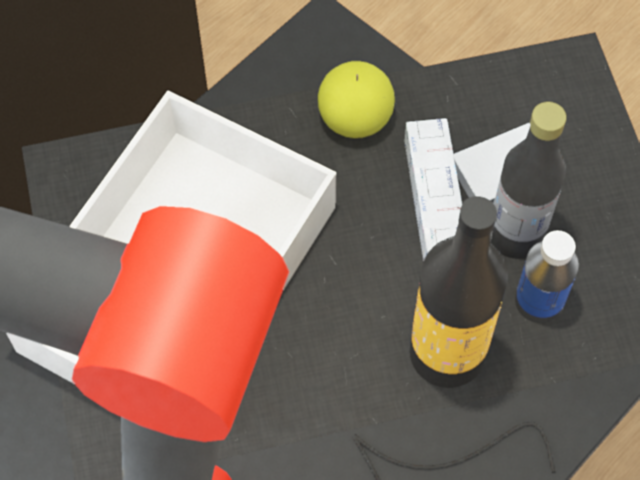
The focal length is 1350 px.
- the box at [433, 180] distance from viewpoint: 4.6 ft
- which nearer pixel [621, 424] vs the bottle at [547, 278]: the bottle at [547, 278]
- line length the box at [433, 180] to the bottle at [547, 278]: 0.6 ft
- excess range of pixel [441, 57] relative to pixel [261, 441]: 4.1 ft
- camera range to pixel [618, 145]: 4.8 ft
